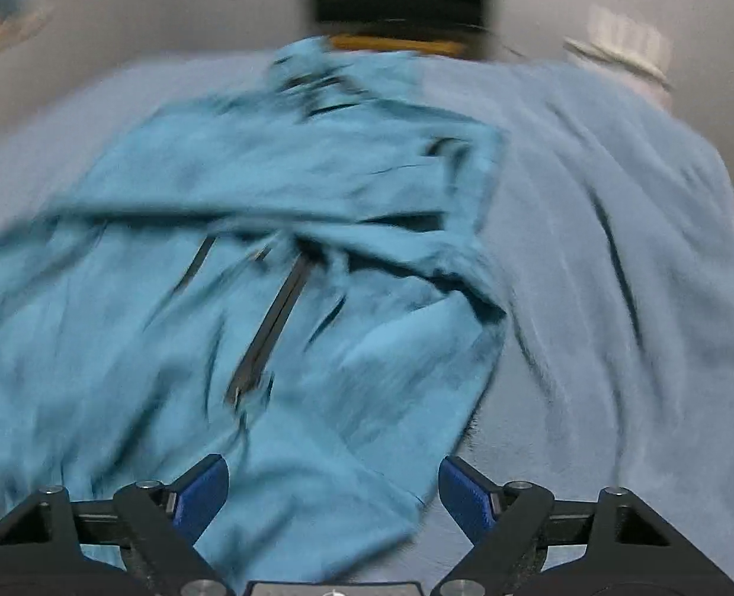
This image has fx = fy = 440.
Guess how far pixel column 474, row 221 is from the lens.
[A] 42 centimeters
[B] 74 centimeters
[A]
What is the depth value of pixel column 390, row 76?
[A] 73 centimeters
[B] 39 centimeters
[A]
Can you tell how far pixel column 377, row 205 is from the camera?
[A] 20 centimeters
[B] 44 centimeters
[B]
How distant is pixel column 377, row 205 from pixel column 32, row 269?
[A] 77 centimeters
[B] 11 centimeters
[C] 40 centimeters
[D] 21 centimeters
[C]
